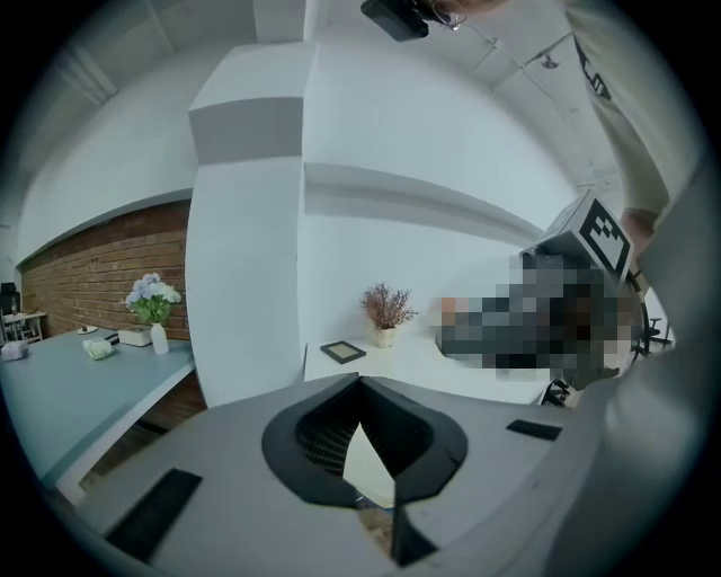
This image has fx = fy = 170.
**Question:** depth of the dried plant seen at <388, 311>
Give it in millimeters. No need to be exact.
**Answer:** 655 millimeters

**Question:** I want to know how far the spot at <430, 213> is from the camera. Give it in millimeters. No need to be exact.
**Answer:** 809 millimeters

**Question:** Estimate depth: the spot at <466, 340>. Give it in millimeters. No need to be exact.
**Answer:** 105 millimeters

**Question:** Estimate how far the spot at <376, 248> lies from the dried plant seen at <388, 311> in the physical scene. Give it in millimeters. No need to be exact.
**Answer:** 284 millimeters

**Question:** Which one is closer up, the spot at <376, 248> or the spot at <348, 172>?
**Answer:** The spot at <348, 172>

**Question:** Would the spot at <311, 287> be more than 1100 millimeters from the camera in this shot?
**Answer:** No

